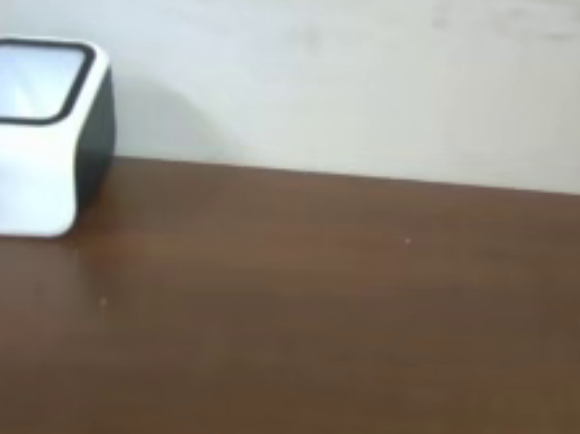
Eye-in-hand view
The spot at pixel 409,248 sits 53 cm from the camera.
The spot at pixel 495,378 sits 40 cm from the camera.
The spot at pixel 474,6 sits 57 cm from the camera.
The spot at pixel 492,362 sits 42 cm from the camera.
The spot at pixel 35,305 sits 47 cm from the camera.
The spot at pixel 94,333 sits 44 cm from the camera.
